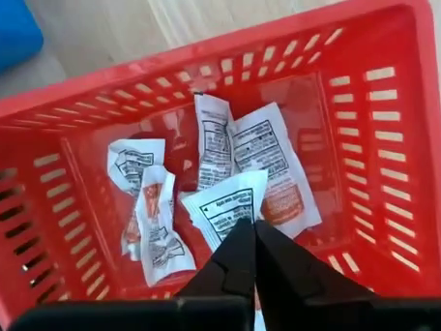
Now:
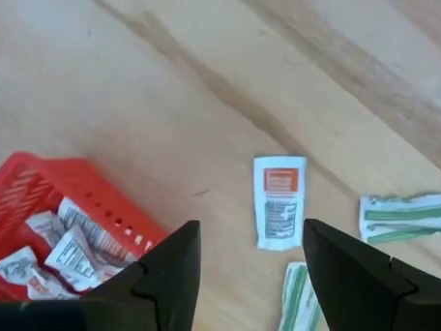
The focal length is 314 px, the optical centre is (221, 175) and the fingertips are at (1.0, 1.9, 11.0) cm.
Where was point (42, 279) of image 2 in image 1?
[165, 193]
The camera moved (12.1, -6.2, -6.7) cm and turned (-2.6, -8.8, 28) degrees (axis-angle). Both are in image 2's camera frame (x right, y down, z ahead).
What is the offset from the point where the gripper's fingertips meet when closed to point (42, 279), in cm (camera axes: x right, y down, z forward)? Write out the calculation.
In image 1: (165, 193)
Lens distortion: small
Without the rotation = (165, 193) rotated by (2.6, 8.8, -28) degrees = (223, 191)
Disparity in x = 223 − 42 = 181 px
Pixels from centre = 223 − 221 = 2 px
Depth = (focal length × move right − pixels from centre × move ahead) ÷ disparity = (314 × 12.1 − 2 × (-6.7)) ÷ 181 = (3799.4 − (-13.4)) ÷ 181 = 3812.8 ÷ 181 = 21.1 cm
Right of the camera = (x − centre x) × depth ÷ focal length = (42 − 221) × 21.1 ÷ 314 = -12.0 cm
Down from the camera = (y − centre y) × depth ÷ focal length = (279 − 175) × 21.1 ÷ 314 = 7.0 cm
From the fingertips = (right, down, depth) − fingertips = (-12.0, 7.0, 21.1) − (1.0, 1.9, 11.0) = (-13.0, 5.1, 10.1) cm
Between the fingers? no
